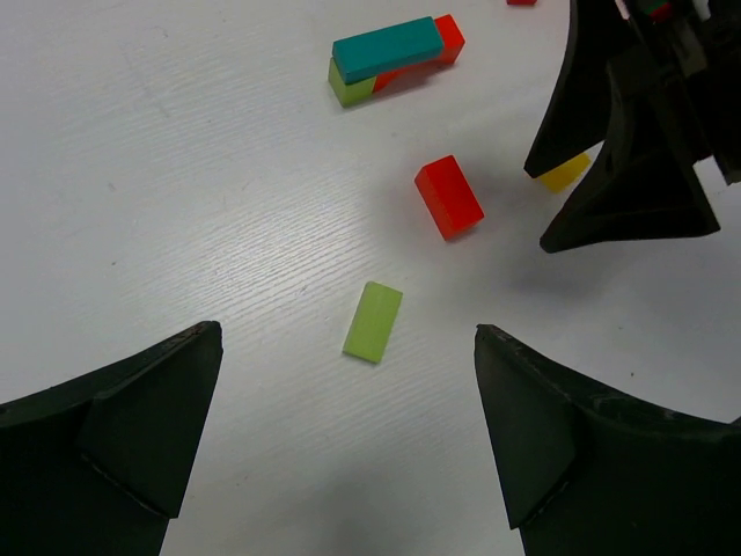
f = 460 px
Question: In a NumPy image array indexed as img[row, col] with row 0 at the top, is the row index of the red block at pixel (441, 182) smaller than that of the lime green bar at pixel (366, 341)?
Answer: yes

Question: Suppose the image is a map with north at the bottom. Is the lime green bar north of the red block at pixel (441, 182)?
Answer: yes

